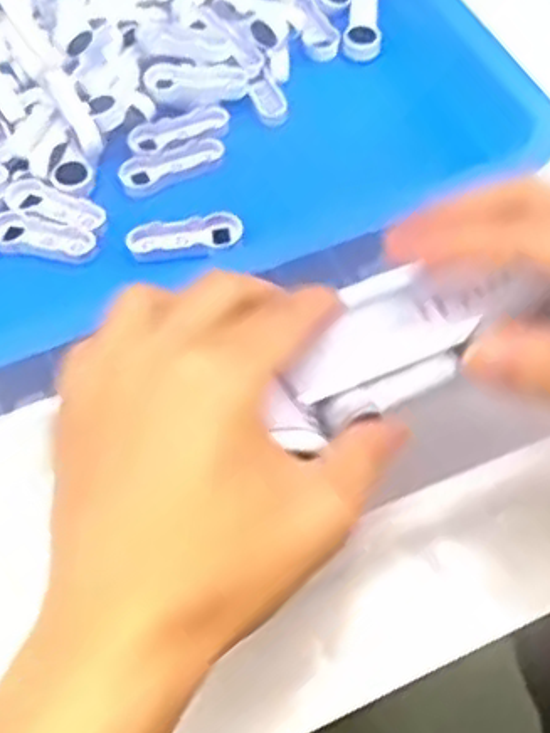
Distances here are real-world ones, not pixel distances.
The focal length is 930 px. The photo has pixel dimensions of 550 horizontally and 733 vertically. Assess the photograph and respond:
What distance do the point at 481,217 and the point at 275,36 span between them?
20.2 centimetres

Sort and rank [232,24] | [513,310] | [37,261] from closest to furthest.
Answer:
[513,310]
[37,261]
[232,24]

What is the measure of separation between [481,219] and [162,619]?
0.158m

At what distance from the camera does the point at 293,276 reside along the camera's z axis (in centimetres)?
41.0

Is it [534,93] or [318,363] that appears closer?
[318,363]

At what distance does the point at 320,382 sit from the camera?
30.5 cm

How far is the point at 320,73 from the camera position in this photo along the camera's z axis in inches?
18.57

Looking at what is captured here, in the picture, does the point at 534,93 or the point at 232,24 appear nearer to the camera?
the point at 534,93

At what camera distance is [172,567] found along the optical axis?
0.247 metres

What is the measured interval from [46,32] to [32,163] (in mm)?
82

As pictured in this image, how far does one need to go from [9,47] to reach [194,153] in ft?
0.367

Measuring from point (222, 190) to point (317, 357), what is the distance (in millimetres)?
158

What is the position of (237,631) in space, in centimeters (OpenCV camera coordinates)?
(-1.0, 6.9, 25.2)

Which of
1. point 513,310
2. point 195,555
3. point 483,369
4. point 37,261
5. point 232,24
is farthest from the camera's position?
point 232,24

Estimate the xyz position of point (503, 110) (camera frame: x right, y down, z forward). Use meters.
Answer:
(0.106, -0.118, 0.425)

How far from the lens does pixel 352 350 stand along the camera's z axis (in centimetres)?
31.1

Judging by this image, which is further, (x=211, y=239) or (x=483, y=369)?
(x=211, y=239)

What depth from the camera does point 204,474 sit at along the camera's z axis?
251mm

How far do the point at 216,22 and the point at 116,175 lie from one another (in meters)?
0.102

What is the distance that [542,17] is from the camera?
1.758 ft

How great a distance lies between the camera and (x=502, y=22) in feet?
1.806

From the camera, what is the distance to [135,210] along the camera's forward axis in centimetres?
42.6

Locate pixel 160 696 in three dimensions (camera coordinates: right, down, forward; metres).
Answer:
(-0.029, 0.082, 0.241)
